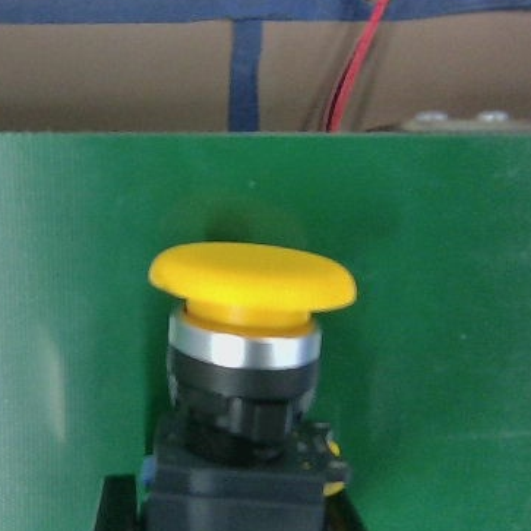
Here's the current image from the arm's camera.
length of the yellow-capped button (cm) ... 4.2
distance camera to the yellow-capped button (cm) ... 13.1
